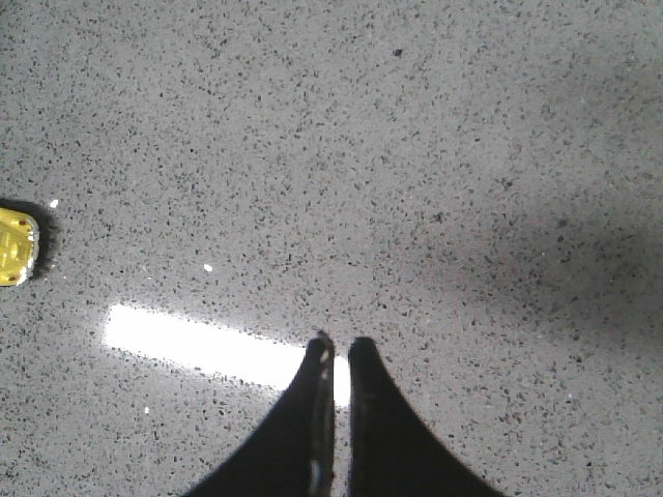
Is the yellow beetle at [19, 230] beyond where the jaws end up after a 0.1 m advance along their pointing direction? yes
Is the yellow beetle at [19, 230] on the left or right of the gripper as seen in the photo? left
